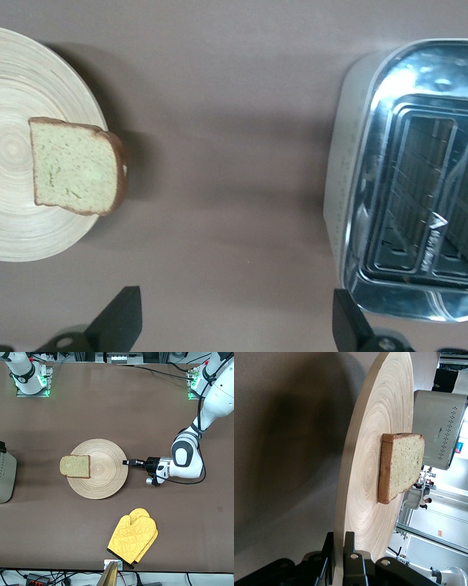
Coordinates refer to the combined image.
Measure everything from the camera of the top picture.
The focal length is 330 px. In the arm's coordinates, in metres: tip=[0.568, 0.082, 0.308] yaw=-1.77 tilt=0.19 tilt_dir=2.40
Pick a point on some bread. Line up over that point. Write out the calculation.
Bread: pixel (73, 176)
Going straight down, the gripper lands at: (273, 159)
Offset right in the picture ≈ -0.266 m
Offset up in the picture ≈ -0.013 m
Picture right, in the arm's axes = (cos(yaw), sin(yaw)) = (cos(-1.77), sin(-1.77)) = (-0.198, -0.980)
Picture up, in the arm's axes = (-sin(yaw), cos(yaw)) = (0.980, -0.198)
Move = offset right × picture right + offset up × picture up = -0.266 × (-0.198, -0.980) + (-0.013) × (0.980, -0.198) = (0.040, 0.263) m
New position = tip + move = (0.568, 0.082) + (0.040, 0.263) = (0.608, 0.345) m
Length of the move = √(0.040² + 0.263²) = 0.266 m
Lined up before the move (within 0.02 m)? 0.266 ≥ 0.02, so no
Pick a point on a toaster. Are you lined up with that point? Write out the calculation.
Toaster: pixel (432, 193)
Going straight down, the gripper lands at: (273, 159)
Offset right in the picture ≈ 0.145 m
Offset up in the picture ≈ 0.012 m (measured parallel to the ground, though from here the point appears below the landing spot)
Picture right, in the arm's axes = (cos(yaw), sin(yaw)) = (cos(-1.77), sin(-1.77)) = (-0.198, -0.980)
Picture up, in the arm's axes = (-sin(yaw), cos(yaw)) = (0.980, -0.198)
Move = offset right × picture right + offset up × picture up = 0.145 × (-0.198, -0.980) + 0.012 × (0.980, -0.198) = (-0.017, -0.144) m
New position = tip + move = (0.568, 0.082) + (-0.017, -0.144) = (0.551, -0.062) m
Length of the move = √((-0.017)² + (-0.144)²) = 0.145 m
Lined up (within 0.02 m)? 0.145 ≥ 0.02, so no
